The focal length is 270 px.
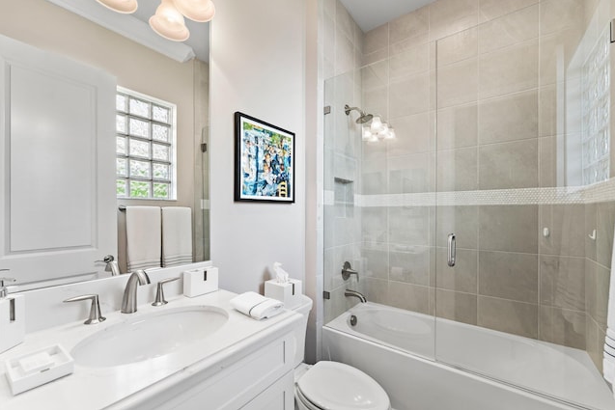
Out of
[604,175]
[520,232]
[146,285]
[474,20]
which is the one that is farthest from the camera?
[474,20]

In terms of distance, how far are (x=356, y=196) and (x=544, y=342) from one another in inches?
58.8

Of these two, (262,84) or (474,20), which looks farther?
(474,20)

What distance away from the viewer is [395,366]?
5.19 feet

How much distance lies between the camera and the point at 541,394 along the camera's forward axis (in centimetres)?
126

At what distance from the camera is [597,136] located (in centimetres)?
142

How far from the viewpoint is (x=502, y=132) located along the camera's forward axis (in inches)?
72.3

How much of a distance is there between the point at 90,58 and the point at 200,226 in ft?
2.35

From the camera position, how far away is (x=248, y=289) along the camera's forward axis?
4.93 feet

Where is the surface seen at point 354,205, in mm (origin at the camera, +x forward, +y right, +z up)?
(2212, 388, 1)

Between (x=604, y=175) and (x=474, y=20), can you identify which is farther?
(x=474, y=20)

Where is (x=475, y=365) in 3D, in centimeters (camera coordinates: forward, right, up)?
(162, 101, -96)

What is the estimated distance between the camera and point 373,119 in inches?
86.4

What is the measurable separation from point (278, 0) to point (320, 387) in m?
2.30

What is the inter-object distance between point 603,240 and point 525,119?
2.81ft

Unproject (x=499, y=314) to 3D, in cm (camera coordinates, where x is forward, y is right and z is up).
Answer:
(184, 131, -75)

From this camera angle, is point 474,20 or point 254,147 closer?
point 254,147

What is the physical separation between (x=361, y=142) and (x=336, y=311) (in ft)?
4.39

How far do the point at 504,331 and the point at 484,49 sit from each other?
1.96 metres

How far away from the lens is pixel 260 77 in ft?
5.14

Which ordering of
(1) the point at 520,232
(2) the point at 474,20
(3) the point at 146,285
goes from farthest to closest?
(2) the point at 474,20 > (1) the point at 520,232 > (3) the point at 146,285

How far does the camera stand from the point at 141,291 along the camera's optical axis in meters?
1.03

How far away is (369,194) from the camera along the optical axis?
222 centimetres
